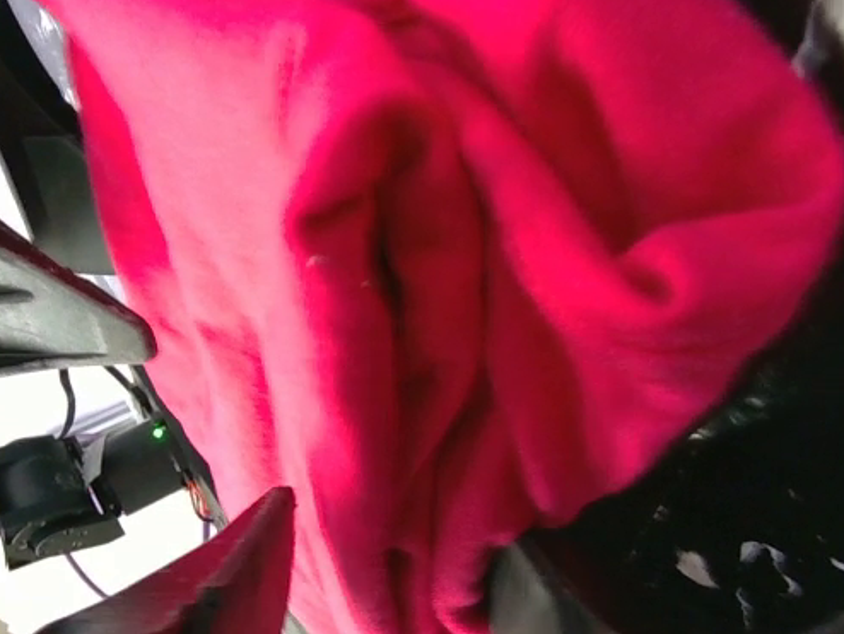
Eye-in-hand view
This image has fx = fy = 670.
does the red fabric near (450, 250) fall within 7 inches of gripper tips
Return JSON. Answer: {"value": true}
